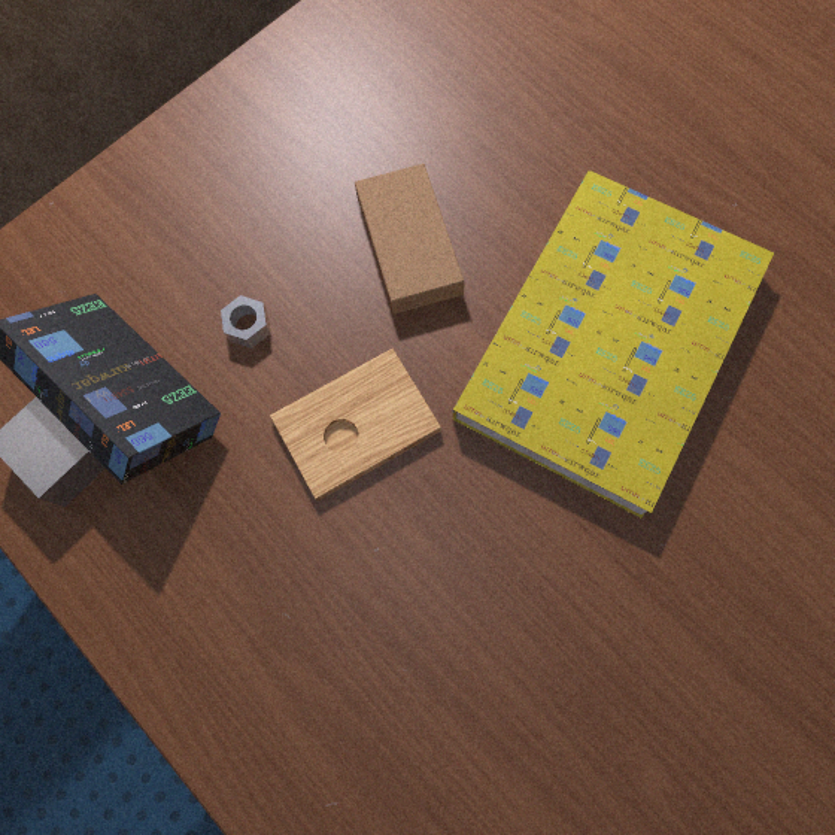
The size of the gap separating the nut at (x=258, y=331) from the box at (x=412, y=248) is 3.6 inches.
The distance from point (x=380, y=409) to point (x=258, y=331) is 4.3 inches.
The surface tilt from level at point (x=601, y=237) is 0 deg.
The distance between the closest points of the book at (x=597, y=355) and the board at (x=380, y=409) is 0.5 inches.
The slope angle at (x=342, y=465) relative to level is 0 deg.
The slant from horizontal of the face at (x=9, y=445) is 0 deg.
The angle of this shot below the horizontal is 74 deg.
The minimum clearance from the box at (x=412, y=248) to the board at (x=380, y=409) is 1.2 inches.
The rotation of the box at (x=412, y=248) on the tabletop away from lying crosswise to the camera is 74 deg.
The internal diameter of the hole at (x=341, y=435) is 1.0 inches.
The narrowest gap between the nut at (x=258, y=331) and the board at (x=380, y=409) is 2.3 inches.
